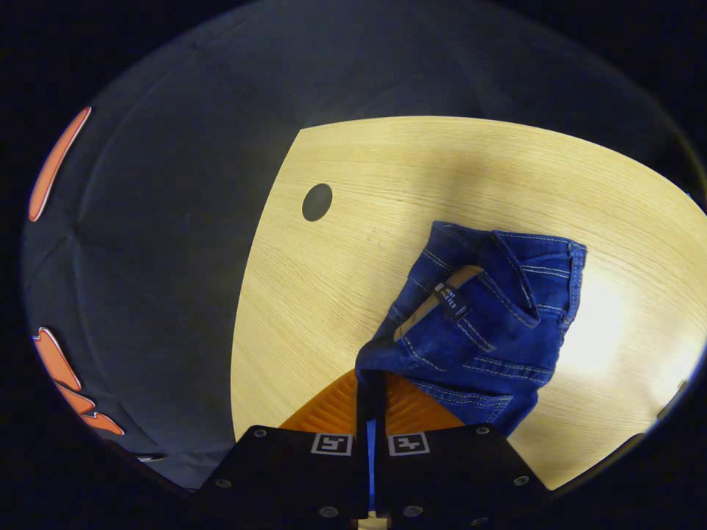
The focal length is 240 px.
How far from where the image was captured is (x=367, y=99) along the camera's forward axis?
36.7cm

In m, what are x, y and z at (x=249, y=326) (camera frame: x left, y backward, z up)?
(0.189, -0.384, -0.124)

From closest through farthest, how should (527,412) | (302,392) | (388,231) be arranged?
(527,412) → (388,231) → (302,392)

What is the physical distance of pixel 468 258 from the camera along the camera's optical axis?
0.569ft

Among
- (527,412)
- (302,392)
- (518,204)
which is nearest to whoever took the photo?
(527,412)

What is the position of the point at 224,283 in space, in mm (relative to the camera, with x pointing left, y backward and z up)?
(228, -374, -35)

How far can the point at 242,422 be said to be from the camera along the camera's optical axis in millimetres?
431

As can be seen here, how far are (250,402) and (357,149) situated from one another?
558 millimetres

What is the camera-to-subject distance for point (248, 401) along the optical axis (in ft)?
1.279

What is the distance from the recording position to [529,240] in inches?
5.42

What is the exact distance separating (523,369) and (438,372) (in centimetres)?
6.3

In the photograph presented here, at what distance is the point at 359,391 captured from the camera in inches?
3.99

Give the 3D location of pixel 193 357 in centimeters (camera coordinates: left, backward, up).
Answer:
(31.5, -34.7, -19.9)

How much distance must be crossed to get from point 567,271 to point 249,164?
0.432 m

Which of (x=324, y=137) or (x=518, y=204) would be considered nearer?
(x=518, y=204)

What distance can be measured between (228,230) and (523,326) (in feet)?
1.337

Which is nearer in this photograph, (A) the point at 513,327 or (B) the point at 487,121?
(A) the point at 513,327

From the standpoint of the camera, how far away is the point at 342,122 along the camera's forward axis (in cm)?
31.6

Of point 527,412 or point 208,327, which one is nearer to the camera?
point 527,412

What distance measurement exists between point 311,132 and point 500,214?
14.03 inches

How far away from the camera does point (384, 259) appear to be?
0.765ft

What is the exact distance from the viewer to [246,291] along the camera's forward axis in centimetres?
39.8

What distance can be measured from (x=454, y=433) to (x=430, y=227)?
0.620 ft
